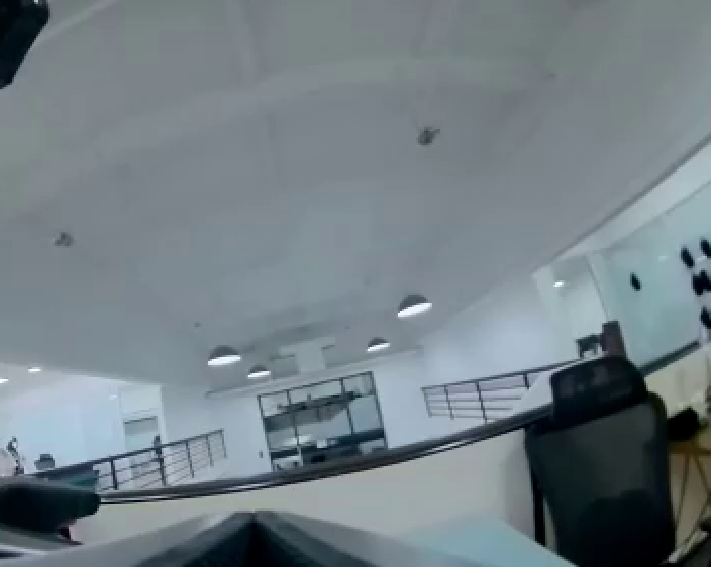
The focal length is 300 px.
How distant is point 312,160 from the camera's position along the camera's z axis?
3.101 m

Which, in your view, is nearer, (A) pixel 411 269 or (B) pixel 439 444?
(B) pixel 439 444

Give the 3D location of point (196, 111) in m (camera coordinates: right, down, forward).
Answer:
(-1.148, -1.444, 2.159)

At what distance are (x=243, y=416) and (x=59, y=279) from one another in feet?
16.102

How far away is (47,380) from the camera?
12.062 ft

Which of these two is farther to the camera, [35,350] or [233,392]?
[233,392]

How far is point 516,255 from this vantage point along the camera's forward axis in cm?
405.2

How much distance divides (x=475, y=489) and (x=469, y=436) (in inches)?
6.93

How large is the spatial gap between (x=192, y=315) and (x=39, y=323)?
2623 millimetres

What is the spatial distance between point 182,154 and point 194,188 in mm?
422

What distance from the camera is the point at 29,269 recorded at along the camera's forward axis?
2011mm

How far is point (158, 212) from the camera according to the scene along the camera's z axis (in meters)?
2.760

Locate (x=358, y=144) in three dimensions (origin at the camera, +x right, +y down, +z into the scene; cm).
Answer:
(7.6, -139.3, 312.6)

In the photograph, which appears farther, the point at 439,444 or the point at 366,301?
the point at 366,301

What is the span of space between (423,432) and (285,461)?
3290mm

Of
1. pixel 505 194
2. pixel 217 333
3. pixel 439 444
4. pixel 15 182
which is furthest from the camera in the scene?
pixel 217 333

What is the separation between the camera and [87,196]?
216.6cm

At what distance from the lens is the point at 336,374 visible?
6.932 metres

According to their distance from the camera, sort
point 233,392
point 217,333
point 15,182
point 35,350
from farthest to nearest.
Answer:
1. point 233,392
2. point 217,333
3. point 35,350
4. point 15,182

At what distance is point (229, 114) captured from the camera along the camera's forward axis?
7.597ft

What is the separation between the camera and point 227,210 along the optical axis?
3.179 metres

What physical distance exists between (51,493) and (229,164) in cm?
305.6

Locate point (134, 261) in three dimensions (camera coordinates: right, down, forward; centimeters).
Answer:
(-261.5, -39.8, 310.4)
